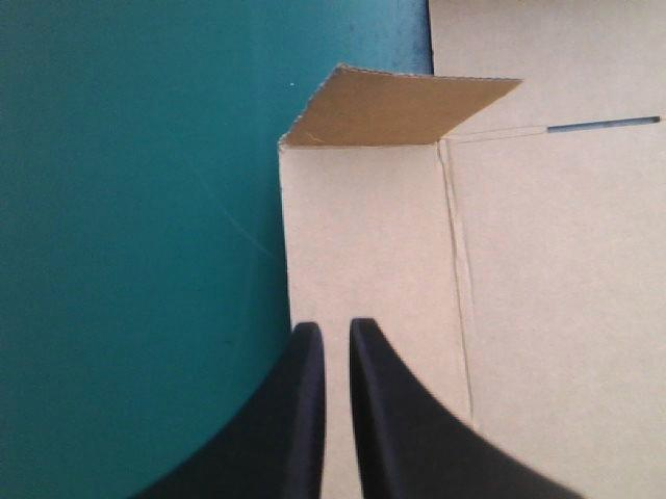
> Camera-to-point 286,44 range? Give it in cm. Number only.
32
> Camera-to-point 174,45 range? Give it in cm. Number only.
34
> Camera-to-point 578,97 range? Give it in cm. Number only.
30
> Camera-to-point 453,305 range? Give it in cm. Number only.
30
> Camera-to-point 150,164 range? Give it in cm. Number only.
34
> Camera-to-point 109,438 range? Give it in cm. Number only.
34
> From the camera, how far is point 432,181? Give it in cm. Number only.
31
